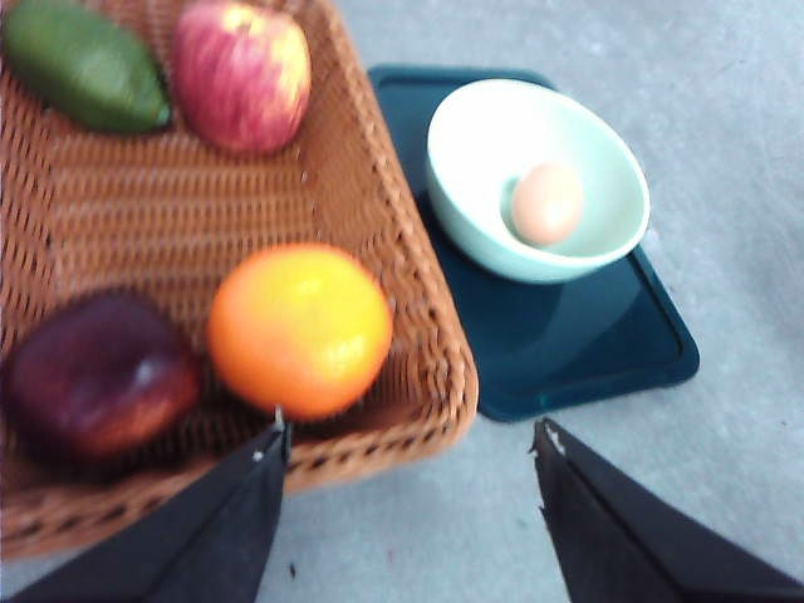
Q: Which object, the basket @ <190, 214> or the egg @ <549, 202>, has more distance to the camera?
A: The egg, I'd say.
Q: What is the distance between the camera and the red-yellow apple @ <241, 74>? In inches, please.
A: Estimated at 10.9 in.
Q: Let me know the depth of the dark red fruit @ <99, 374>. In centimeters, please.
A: Close to 19.3 cm.
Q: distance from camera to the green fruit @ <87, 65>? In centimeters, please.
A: Somewhere near 27.2 cm.
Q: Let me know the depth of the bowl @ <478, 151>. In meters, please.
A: It's about 0.376 m away.
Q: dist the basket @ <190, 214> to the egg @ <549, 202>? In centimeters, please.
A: Close to 20.7 cm.
